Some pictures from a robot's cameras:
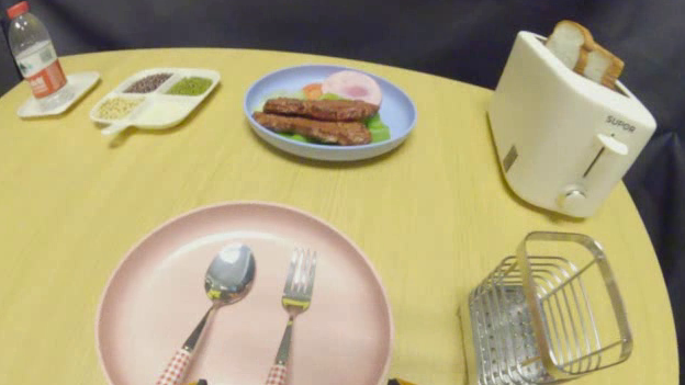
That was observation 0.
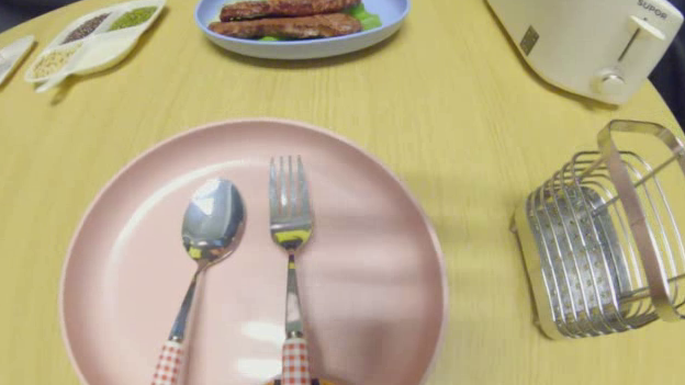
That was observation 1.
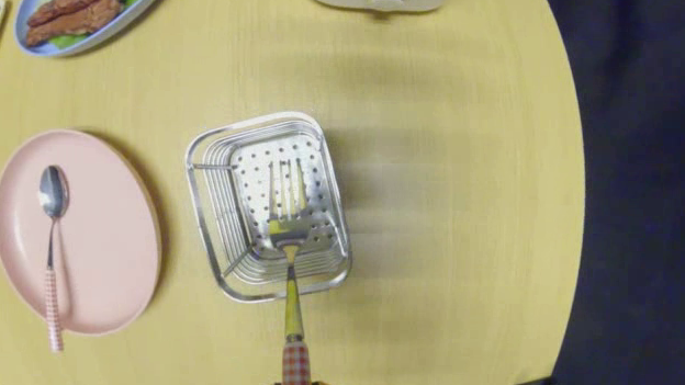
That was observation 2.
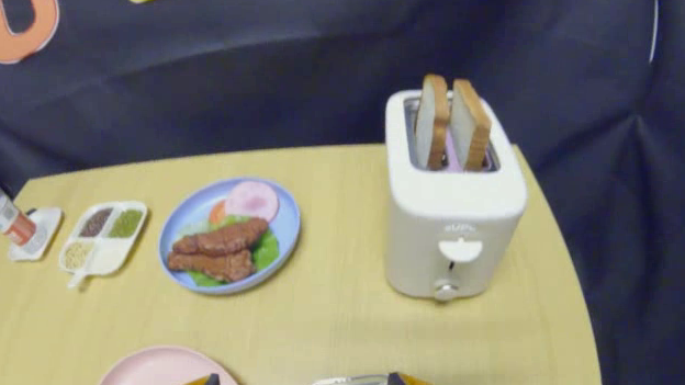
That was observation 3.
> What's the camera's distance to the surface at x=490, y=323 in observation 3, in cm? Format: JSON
{"value_cm": 33.7}
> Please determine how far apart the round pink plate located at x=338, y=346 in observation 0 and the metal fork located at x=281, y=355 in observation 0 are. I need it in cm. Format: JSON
{"value_cm": 3.9}
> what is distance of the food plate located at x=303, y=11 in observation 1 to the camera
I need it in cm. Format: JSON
{"value_cm": 25.7}
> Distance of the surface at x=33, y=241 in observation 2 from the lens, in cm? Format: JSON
{"value_cm": 24.0}
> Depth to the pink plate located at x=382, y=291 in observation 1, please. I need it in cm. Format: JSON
{"value_cm": 16.7}
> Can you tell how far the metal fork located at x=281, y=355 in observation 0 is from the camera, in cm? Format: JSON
{"value_cm": 19.4}
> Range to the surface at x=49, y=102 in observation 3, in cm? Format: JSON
{"value_cm": 59.8}
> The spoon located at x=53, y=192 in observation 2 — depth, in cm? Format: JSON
{"value_cm": 23.5}
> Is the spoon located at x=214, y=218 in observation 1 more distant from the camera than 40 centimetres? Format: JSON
{"value": false}
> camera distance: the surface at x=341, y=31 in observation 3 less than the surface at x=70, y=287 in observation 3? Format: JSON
{"value": false}
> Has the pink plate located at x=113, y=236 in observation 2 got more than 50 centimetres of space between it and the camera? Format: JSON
{"value": false}
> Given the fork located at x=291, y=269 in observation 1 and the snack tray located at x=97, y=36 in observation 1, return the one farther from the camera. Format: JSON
{"value": "snack tray"}
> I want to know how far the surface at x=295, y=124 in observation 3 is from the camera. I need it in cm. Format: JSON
{"value_cm": 68.3}
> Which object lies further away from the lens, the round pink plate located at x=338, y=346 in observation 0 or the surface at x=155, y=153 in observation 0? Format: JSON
{"value": "surface at x=155, y=153 in observation 0"}
